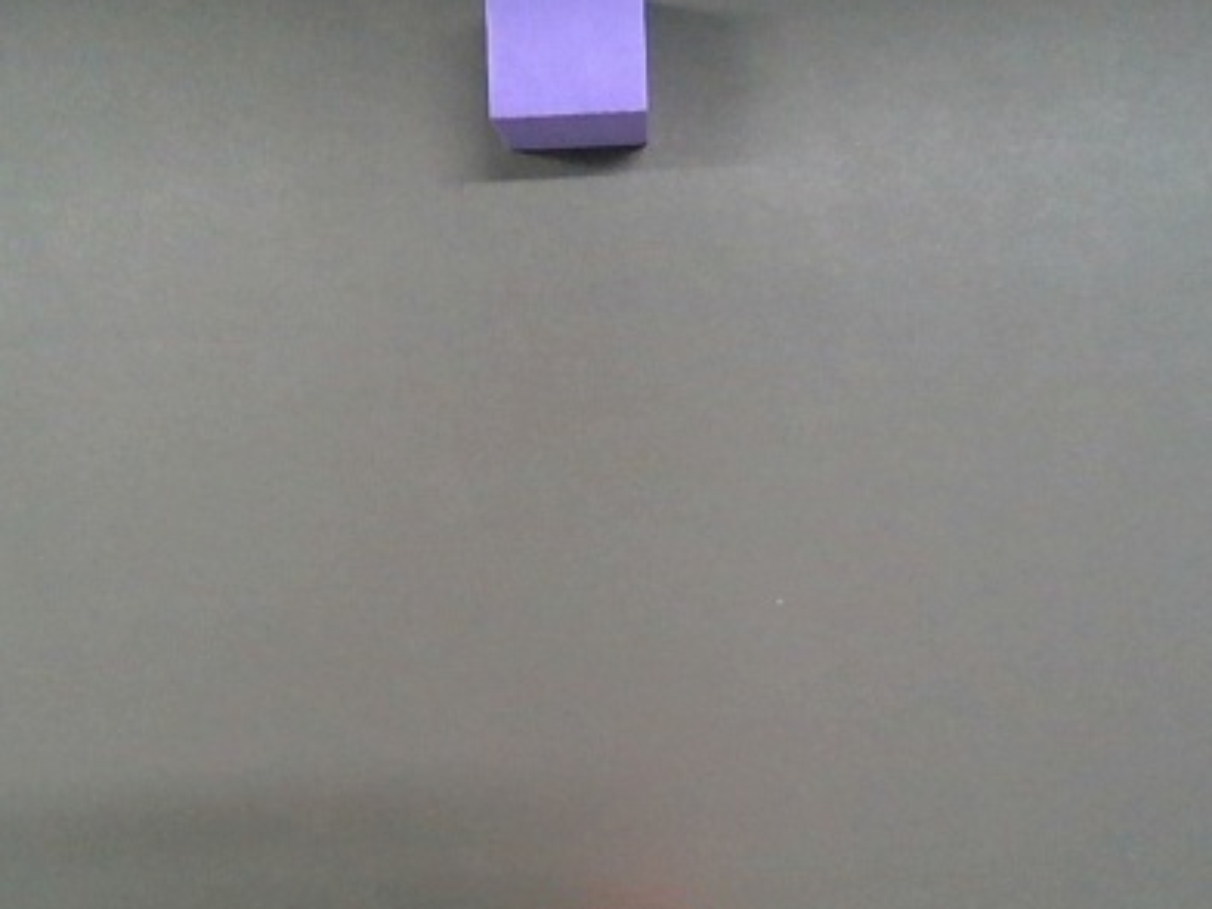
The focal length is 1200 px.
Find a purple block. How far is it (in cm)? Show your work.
Location: (564, 13)
Opposite edges: (490, 53), (645, 47)
Apparent size = √((645 - 490)² + (53 - 47)²) = 155 px
Real size ≈ 5.9 cm
Distance = focal length · real size / apparent size = 1200 · 5.9 / 155 = 45.7 cm
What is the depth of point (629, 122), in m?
0.477
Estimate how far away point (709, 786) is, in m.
0.554
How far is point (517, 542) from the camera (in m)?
0.543
